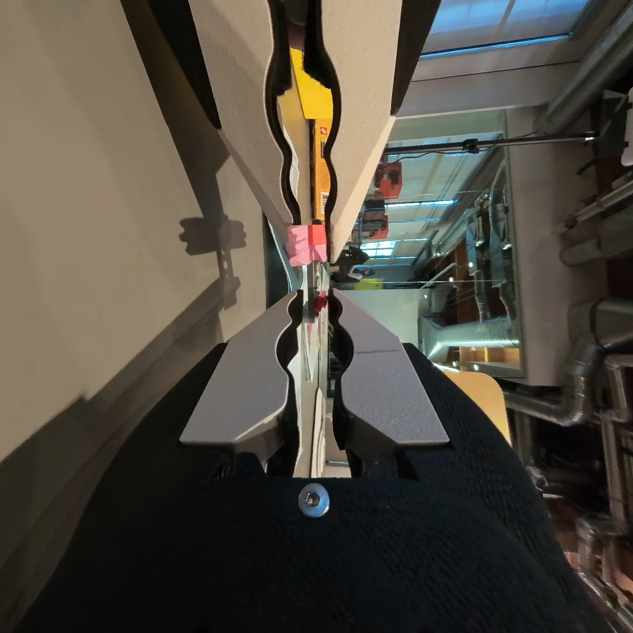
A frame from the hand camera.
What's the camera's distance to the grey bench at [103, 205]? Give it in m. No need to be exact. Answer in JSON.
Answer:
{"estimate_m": 0.08}
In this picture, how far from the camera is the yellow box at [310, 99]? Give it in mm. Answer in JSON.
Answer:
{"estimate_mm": 341}
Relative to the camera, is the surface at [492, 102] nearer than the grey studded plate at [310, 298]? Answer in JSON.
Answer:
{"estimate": false}
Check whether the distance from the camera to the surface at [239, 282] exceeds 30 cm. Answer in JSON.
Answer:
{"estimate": false}
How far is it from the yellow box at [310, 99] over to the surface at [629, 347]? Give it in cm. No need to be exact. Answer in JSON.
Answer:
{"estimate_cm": 317}
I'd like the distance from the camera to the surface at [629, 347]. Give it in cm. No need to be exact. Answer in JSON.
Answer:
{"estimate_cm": 215}
